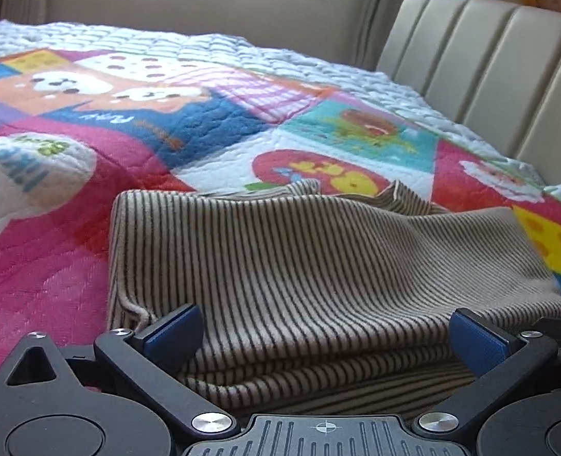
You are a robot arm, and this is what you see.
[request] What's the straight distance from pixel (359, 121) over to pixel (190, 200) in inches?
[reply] approximately 15.6 inches
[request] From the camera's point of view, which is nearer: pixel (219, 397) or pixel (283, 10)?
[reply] pixel (219, 397)
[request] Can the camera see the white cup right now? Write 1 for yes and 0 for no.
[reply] 0
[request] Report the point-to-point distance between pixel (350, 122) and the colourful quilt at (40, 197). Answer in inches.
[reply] approximately 16.5 inches
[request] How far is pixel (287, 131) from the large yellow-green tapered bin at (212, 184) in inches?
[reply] can't see any large yellow-green tapered bin
